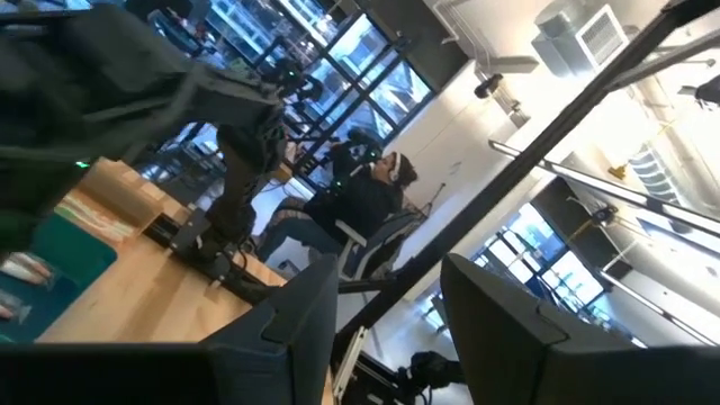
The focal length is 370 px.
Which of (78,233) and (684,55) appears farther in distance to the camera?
(684,55)

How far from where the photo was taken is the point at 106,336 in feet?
1.50

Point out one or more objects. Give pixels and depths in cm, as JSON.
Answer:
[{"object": "seated person", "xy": [366, 192], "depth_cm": 231.1}]

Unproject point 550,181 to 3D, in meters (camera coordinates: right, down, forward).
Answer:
(2.468, -0.319, 4.752)

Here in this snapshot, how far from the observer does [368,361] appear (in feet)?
2.96

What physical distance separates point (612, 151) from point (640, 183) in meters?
0.38

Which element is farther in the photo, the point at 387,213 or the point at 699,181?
the point at 699,181

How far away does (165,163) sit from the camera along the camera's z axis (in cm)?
263.3

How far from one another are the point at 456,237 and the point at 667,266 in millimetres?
4834

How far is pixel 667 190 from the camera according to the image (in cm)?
319.3

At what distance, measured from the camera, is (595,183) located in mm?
3150

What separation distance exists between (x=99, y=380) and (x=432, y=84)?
194.62 inches

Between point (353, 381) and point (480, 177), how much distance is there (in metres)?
4.39

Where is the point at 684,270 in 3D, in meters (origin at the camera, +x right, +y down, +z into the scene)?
(3.600, 0.721, 4.025)

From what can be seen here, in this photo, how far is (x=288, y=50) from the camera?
3.98 metres

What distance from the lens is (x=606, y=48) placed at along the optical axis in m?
2.62

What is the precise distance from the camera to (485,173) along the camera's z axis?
4862 millimetres

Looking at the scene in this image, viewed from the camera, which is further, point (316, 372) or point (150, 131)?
point (150, 131)
